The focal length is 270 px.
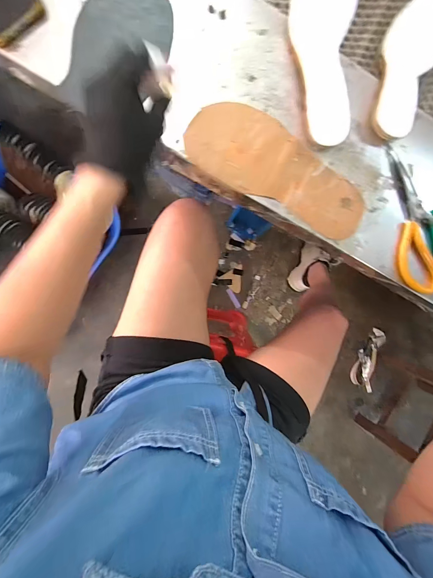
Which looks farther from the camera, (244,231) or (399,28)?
(244,231)

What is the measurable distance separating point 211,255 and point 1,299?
0.326 m

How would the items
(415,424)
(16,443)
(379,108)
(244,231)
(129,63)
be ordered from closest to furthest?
1. (16,443)
2. (129,63)
3. (379,108)
4. (244,231)
5. (415,424)

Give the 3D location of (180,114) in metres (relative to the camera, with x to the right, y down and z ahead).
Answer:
(-0.045, -0.218, 0.336)

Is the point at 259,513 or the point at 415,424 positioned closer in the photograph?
the point at 259,513

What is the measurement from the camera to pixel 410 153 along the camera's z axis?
37.8 cm

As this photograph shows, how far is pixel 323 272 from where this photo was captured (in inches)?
37.60

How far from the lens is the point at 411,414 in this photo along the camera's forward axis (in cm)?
117.8

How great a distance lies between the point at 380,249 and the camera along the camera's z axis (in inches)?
14.86

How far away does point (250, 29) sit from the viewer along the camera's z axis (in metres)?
0.345

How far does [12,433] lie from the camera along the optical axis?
179 millimetres

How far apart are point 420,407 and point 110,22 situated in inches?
59.32

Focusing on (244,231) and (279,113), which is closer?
(279,113)

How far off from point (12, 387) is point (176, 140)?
309mm

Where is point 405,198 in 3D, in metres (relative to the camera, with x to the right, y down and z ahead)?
(0.259, -0.125, 0.373)

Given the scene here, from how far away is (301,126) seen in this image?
35.3 cm

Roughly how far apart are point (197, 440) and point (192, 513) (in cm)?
4.7

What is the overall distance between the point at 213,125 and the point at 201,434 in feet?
1.130

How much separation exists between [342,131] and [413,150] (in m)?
0.120

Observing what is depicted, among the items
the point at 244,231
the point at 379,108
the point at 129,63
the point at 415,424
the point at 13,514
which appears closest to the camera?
the point at 13,514

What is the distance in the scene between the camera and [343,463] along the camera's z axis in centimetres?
114.9

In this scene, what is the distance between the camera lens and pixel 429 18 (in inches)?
14.61

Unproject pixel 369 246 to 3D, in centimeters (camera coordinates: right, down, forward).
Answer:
(21.0, -5.9, 37.5)
